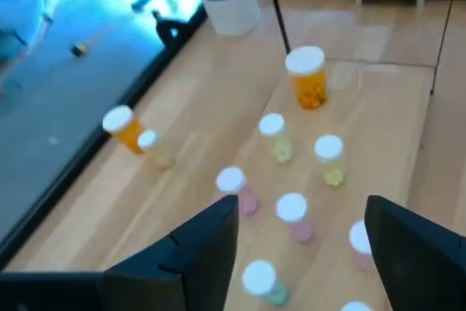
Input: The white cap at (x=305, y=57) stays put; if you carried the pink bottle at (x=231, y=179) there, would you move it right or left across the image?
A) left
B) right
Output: B) right
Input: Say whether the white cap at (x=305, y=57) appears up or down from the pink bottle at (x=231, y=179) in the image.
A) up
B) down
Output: A) up
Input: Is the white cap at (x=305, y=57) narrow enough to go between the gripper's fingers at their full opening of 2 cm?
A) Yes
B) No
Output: B) No
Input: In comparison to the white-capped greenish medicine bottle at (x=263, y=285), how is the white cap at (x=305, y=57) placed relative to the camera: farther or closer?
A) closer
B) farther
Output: B) farther
